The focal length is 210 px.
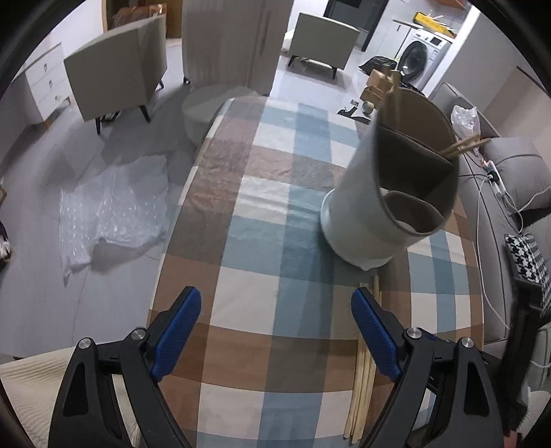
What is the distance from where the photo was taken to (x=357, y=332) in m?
0.211

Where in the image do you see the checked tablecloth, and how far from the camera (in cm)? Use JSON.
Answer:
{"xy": [275, 220], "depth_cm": 25.0}

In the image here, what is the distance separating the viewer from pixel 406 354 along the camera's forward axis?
61mm

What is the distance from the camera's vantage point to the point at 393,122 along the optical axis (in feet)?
0.476

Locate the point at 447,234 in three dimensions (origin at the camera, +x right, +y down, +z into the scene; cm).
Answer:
(33.4, -0.1, 31.2)

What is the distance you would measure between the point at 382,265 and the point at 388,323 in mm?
199

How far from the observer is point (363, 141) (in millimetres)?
156

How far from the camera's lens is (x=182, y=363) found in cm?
16.6

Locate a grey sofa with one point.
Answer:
(509, 192)

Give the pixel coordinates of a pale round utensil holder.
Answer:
[385, 192]

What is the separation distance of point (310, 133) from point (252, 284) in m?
0.269

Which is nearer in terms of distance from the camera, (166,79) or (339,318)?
(339,318)

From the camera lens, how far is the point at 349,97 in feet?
3.789

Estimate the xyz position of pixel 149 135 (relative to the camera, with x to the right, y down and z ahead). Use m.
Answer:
(-0.522, -0.414, 0.699)

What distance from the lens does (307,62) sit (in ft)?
4.334

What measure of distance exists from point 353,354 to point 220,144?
0.326 m

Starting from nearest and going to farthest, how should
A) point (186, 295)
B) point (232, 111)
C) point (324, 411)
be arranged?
point (186, 295), point (324, 411), point (232, 111)

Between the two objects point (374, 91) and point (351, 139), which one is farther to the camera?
point (374, 91)

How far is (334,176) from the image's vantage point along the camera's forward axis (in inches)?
11.81

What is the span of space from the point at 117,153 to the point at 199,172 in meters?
0.702
